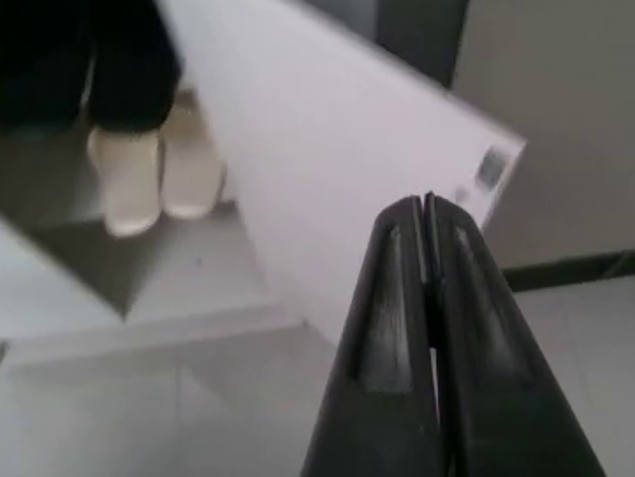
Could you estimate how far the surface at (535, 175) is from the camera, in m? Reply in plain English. From the lens, the surface at (535, 175) is about 0.648 m away.
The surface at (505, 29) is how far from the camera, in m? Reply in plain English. The z-distance from the camera to the surface at (505, 29) is 0.446 m.
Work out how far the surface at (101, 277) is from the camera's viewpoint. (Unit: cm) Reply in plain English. The surface at (101, 277) lies at roughly 101.9 cm from the camera.
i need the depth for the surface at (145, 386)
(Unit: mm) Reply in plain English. From where the picture was taken, the surface at (145, 386) is about 1079 mm away.
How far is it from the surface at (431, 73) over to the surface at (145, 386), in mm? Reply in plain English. Between the surface at (431, 73) and the surface at (145, 386), the distance is 832 mm.
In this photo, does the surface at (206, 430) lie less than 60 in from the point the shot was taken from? yep
